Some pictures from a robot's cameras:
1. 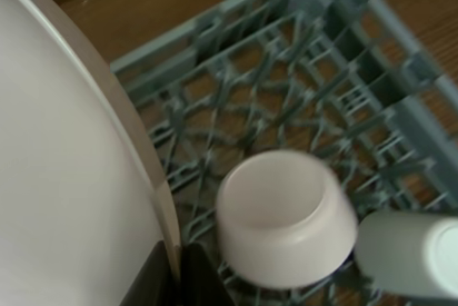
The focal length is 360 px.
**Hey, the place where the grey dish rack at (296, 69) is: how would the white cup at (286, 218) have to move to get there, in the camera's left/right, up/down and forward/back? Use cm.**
Right by 5.3 centimeters, up by 13.4 centimeters and forward by 13.9 centimeters.

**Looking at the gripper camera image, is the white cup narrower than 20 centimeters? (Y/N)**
Y.

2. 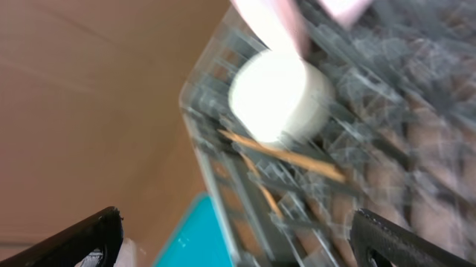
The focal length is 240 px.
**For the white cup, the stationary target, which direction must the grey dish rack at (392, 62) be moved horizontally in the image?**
Left.

